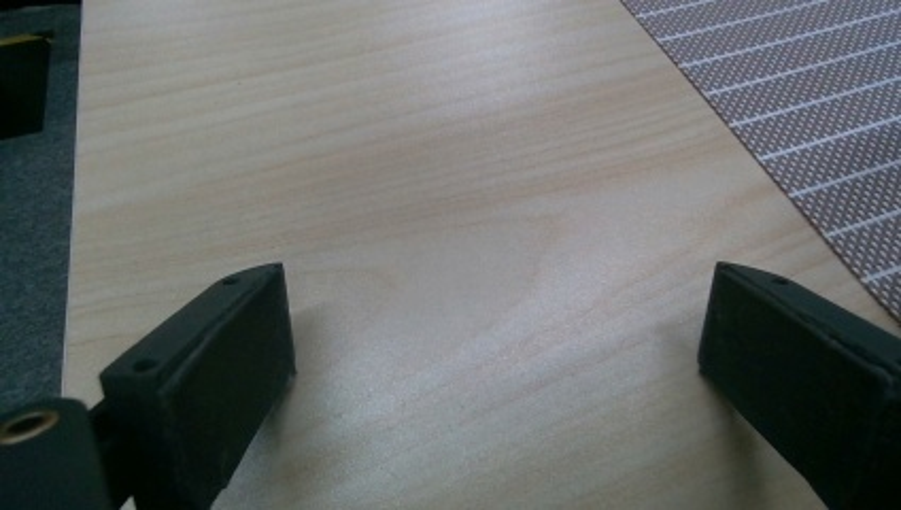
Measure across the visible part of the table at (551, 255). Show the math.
Physical span ~ 18.5 cm
Edges: (73, 255), (834, 255)
Apparent span = 834 - 73 = 761 px
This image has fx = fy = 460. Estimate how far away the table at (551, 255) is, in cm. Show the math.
Distance from the camera = focal length * physical span / apparent span = 460 * 18.5 / 761 = 11.2 cm
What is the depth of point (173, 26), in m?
0.150
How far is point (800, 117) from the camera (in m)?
0.131
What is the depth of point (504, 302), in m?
0.105
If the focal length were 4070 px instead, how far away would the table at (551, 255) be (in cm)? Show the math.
Distance from the camera = focal length * physical span / apparent span = 4070 * 18.5 / 761 = 98.9 cm
